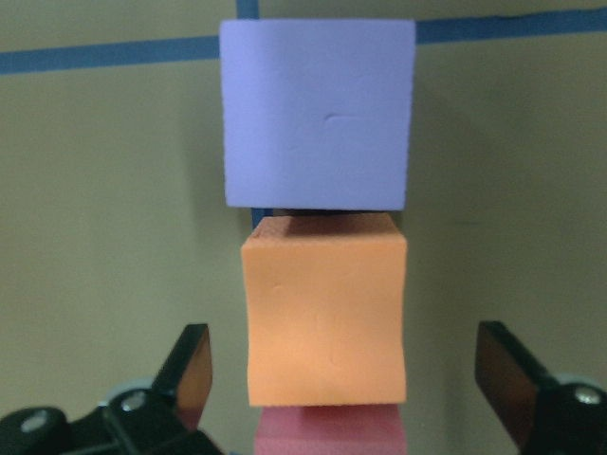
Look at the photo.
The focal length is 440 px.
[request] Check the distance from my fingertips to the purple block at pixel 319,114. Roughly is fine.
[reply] It's 0.08 meters.
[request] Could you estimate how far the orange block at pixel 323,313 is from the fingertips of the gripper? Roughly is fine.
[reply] The gap is 0.01 meters.
